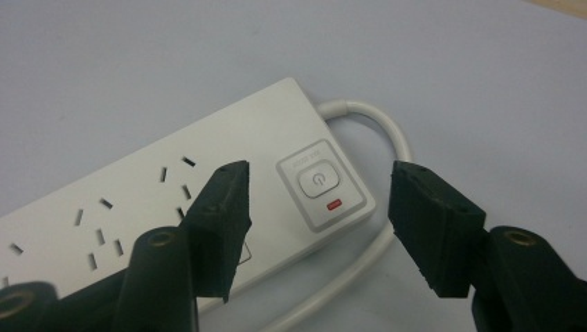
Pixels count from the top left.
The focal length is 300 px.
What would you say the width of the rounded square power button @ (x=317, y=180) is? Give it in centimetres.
1.7 centimetres

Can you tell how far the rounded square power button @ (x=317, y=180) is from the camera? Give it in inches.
5.5 inches

